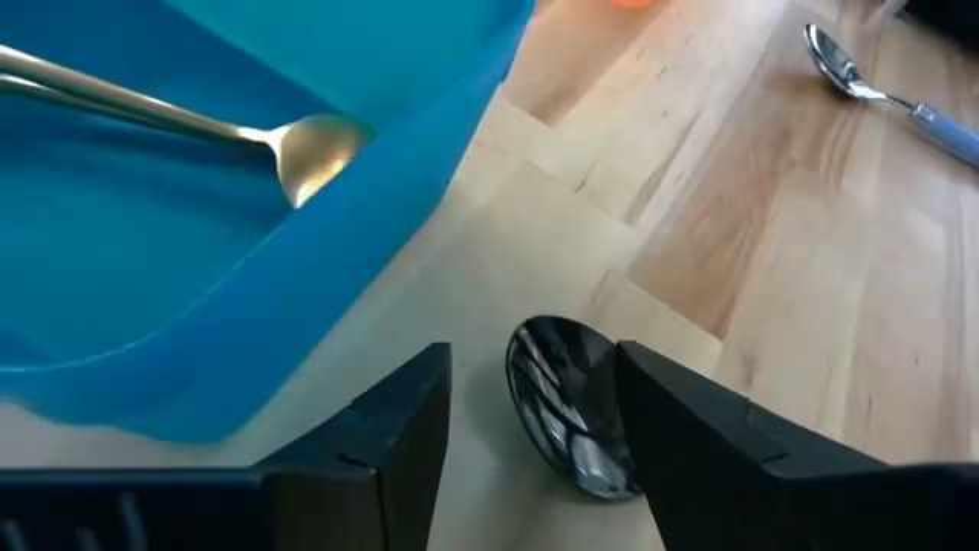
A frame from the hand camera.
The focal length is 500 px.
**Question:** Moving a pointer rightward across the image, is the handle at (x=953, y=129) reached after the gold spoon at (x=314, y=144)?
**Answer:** yes

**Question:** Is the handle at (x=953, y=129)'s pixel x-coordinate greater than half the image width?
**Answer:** yes

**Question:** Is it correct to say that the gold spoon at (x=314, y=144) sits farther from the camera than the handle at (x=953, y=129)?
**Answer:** no

